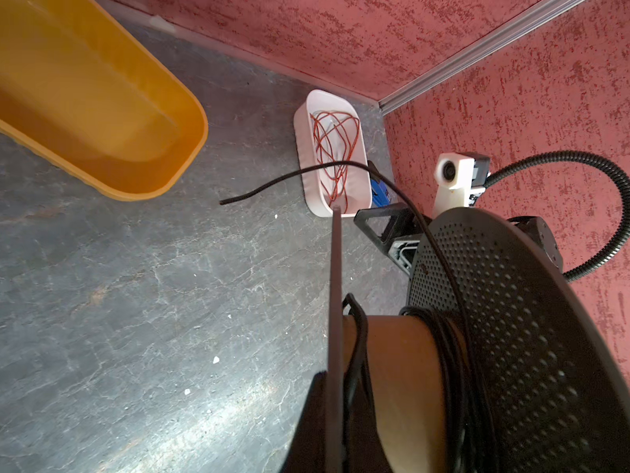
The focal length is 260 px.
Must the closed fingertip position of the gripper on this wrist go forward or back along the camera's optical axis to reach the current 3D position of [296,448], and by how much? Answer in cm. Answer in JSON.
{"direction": "back", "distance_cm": 3.0}

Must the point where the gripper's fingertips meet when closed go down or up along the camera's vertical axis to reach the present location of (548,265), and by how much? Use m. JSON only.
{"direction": "up", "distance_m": 0.042}

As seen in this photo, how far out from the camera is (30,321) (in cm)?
29.8

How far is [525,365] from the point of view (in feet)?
0.26

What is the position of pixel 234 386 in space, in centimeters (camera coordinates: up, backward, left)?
(-21.4, -41.9, 12.1)

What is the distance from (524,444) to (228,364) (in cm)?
40.9

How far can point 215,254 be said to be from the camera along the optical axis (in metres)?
0.43

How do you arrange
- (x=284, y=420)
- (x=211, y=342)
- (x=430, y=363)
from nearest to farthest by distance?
(x=430, y=363) < (x=211, y=342) < (x=284, y=420)

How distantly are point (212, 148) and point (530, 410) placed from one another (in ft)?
1.55

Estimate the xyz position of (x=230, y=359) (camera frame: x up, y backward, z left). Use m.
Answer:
(-0.175, -0.420, 0.128)

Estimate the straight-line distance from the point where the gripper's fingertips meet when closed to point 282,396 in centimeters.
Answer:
43.3

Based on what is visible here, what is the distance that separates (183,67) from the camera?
1.424ft

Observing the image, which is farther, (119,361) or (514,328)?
(119,361)

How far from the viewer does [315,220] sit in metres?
0.57

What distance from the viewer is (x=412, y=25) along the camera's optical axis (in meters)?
0.53

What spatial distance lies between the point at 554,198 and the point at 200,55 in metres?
0.78

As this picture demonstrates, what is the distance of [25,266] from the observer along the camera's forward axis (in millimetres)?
301

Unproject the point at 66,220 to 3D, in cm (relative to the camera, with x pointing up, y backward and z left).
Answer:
(1.8, -32.6, 28.1)

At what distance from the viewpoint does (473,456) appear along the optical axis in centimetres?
9.3

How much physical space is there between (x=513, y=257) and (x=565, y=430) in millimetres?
47

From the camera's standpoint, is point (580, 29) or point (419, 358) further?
point (580, 29)

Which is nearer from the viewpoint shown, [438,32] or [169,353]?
[169,353]

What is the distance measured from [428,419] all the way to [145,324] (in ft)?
1.21

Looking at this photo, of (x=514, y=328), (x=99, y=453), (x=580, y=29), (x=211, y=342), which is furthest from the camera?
(x=580, y=29)

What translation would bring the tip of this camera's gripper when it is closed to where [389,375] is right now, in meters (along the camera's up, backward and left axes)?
(-0.004, -0.015, -0.025)

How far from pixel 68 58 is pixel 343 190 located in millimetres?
477

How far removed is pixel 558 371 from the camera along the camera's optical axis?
0.07 metres
